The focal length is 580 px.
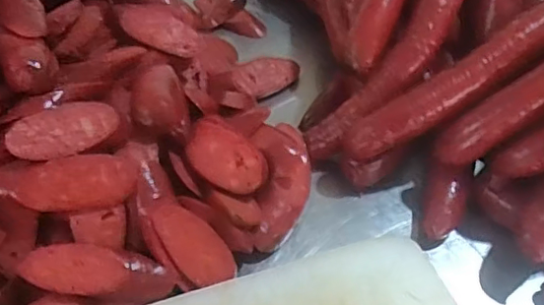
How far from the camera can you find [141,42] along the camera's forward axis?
54.0 cm

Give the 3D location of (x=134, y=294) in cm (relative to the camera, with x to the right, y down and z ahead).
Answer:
(-9.7, 10.1, 41.2)

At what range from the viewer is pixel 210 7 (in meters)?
0.702

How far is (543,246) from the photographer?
413mm

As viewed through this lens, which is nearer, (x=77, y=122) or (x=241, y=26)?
(x=77, y=122)

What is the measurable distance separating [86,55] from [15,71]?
0.081m

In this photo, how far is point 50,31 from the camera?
48.0cm

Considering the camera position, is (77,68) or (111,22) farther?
(111,22)

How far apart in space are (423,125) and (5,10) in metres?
0.351

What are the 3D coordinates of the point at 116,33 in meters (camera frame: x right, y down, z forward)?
(-0.146, -0.111, 0.547)

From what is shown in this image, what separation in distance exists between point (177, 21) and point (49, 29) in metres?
0.121

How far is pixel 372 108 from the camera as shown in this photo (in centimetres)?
50.6

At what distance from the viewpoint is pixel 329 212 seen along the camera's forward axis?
19.57 inches

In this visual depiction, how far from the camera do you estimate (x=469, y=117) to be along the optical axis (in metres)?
0.468

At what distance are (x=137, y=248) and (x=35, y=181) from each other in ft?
0.287

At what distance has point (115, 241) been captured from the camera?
0.428 metres

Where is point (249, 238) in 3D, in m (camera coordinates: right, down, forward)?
(-0.017, 0.066, 0.448)

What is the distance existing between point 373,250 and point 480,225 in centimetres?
10.6

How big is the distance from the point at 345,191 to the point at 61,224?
23.5cm

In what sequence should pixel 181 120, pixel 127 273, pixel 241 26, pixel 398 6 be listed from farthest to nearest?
pixel 241 26, pixel 398 6, pixel 181 120, pixel 127 273

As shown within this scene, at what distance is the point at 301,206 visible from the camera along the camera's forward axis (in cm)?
48.4

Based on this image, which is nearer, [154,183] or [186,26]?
[154,183]

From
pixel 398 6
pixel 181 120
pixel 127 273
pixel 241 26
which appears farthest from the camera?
pixel 241 26
